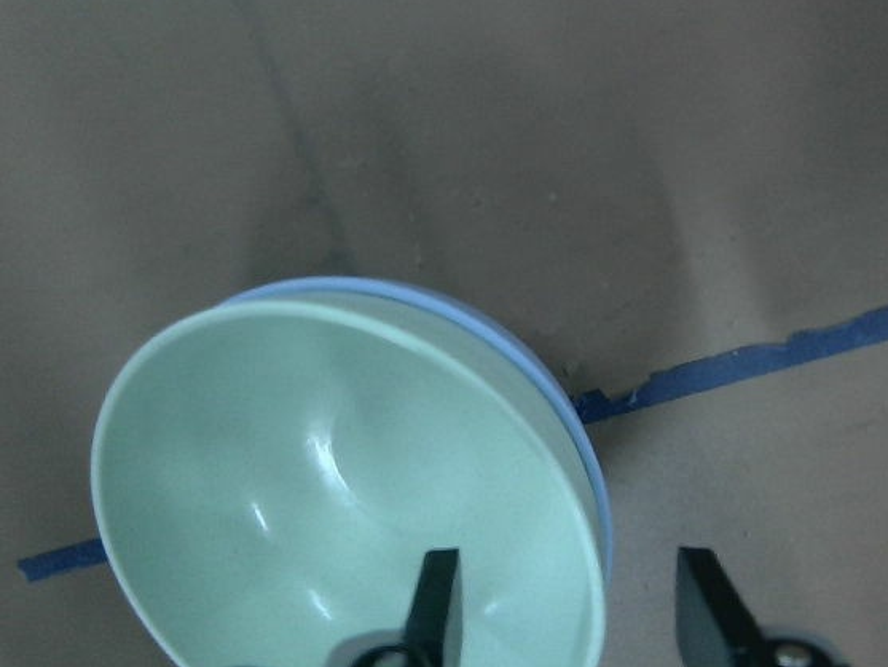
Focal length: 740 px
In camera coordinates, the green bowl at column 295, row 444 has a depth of 23.3 cm.
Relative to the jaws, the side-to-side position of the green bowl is 8.1 cm to the left.
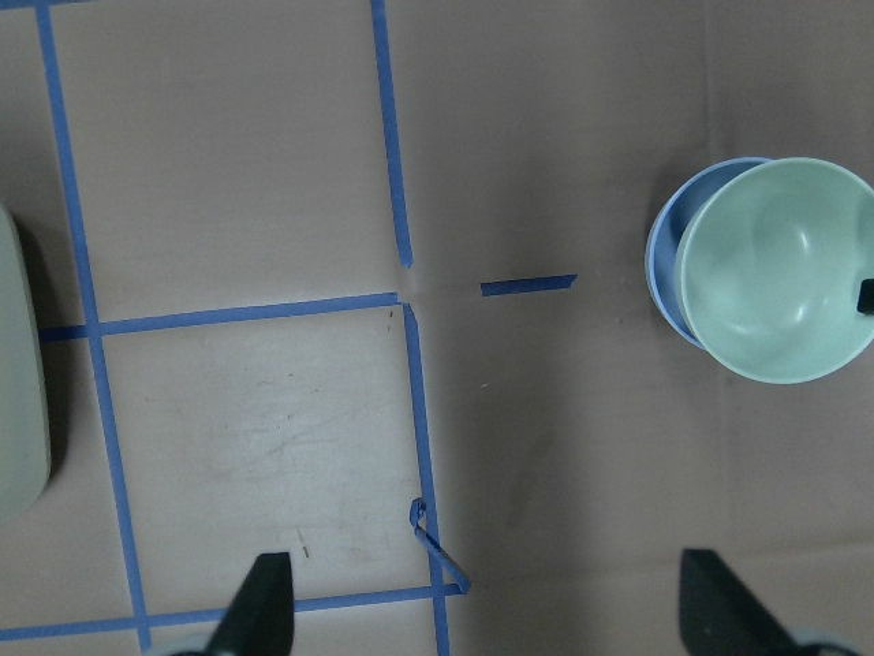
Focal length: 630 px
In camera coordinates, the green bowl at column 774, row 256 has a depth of 46.9 cm.
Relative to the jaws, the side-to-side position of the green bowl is 23.6 cm to the right.
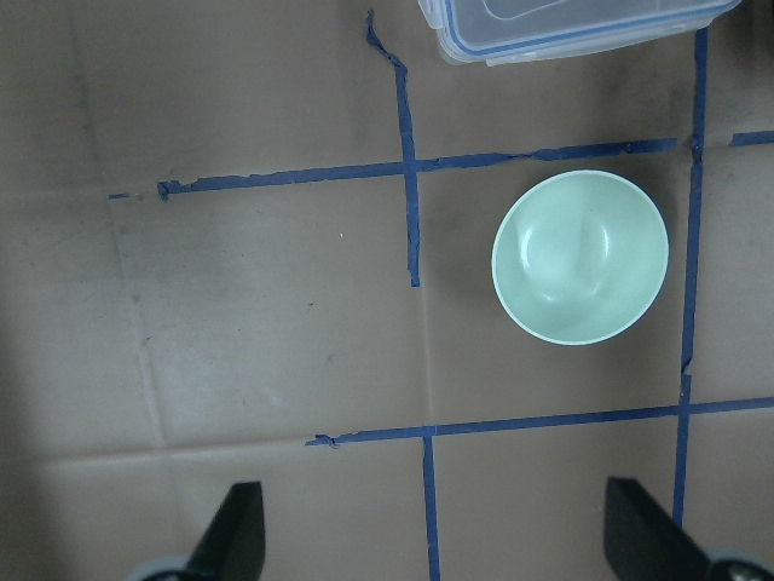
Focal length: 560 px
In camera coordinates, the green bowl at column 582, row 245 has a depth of 47.3 cm.
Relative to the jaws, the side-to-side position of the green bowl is 15.0 cm to the right.
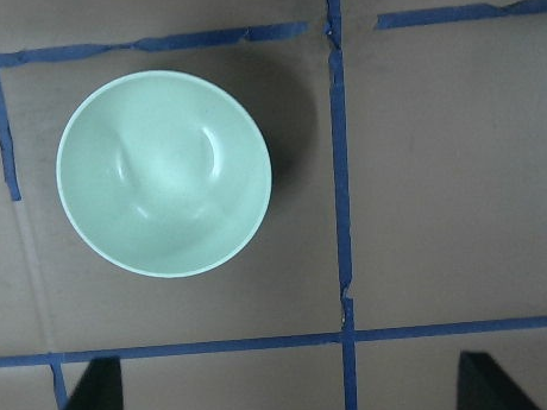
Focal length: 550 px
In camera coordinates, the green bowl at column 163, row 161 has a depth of 39.3 cm.
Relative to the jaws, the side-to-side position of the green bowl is 7.2 cm to the left.
